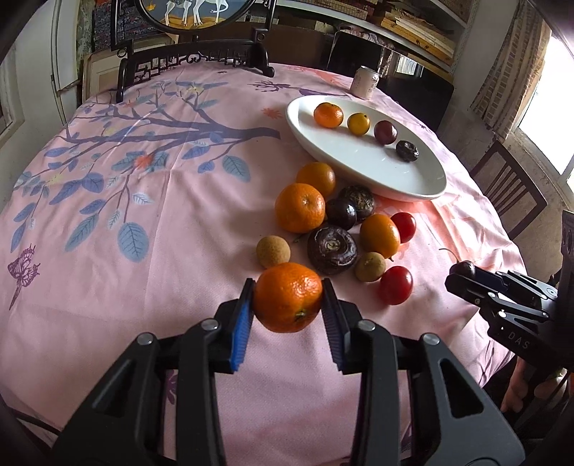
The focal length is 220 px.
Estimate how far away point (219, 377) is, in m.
0.107
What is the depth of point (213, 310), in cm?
13.4
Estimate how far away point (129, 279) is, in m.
0.129
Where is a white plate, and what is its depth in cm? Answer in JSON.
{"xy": [369, 164], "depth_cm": 27.2}
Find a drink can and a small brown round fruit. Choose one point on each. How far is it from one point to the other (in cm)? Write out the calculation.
Drink can: pixel (365, 80), depth ~ 45.7 cm
Small brown round fruit: pixel (272, 250), depth ~ 15.2 cm
Difference across the image ~ 45.6 cm
Depth difference = 45.7 - 15.2 = 30.5 cm
Total distance = sqrt(difference across the image**2 + depth difference**2) = sqrt(45.6**2 + 30.5**2) = 54.9 cm
